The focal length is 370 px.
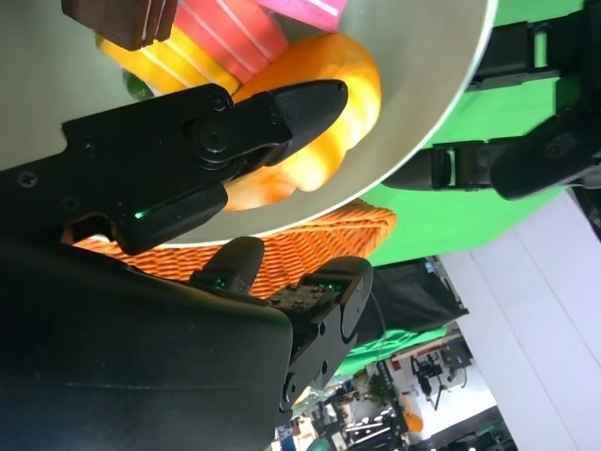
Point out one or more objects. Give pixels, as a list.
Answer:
- bread (362, 92)

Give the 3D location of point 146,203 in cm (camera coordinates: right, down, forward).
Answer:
(-3.2, -0.4, 7.2)

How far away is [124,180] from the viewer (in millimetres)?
70

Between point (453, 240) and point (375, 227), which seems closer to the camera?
point (375, 227)

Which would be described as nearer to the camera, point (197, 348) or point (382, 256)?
point (197, 348)

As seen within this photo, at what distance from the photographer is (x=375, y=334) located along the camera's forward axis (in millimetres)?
979

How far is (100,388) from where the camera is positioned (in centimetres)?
5.1

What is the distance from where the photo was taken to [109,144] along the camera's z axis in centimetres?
6.9

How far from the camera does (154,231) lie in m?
0.07

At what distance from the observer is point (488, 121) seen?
393 mm

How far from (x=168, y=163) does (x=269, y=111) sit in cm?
2.9

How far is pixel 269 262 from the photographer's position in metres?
0.40

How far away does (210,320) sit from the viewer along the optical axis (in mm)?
67

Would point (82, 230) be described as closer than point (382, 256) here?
Yes

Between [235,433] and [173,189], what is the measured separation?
0.167 ft

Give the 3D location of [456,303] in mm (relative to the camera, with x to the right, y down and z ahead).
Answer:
(439, 230, 1055)

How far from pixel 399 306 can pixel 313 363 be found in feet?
3.22

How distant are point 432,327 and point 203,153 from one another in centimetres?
107.4
